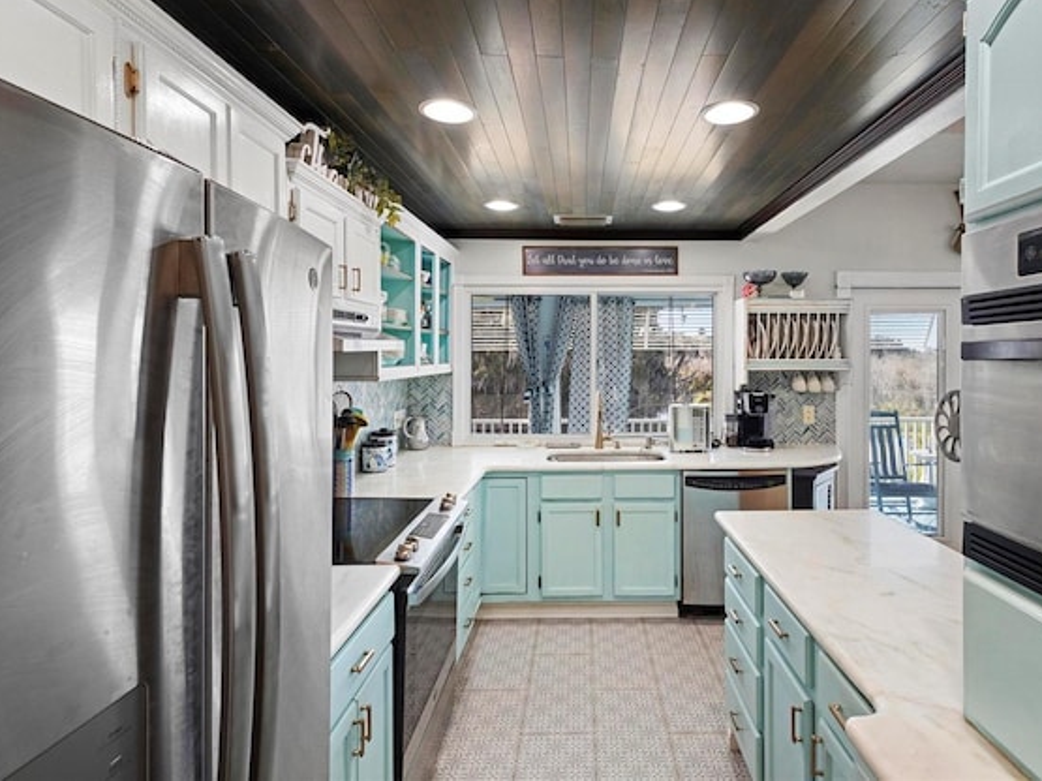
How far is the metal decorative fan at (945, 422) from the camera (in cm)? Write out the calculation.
Edge pixels: (950, 390), (950, 461)
True size ≈ 22.0 cm
Size in the image = 461 − 390 = 71 px
Focal length ≈ 630 px
Depth = focal length × true size / size in the image = 630 × 22.0 / 71 = 195.2 cm
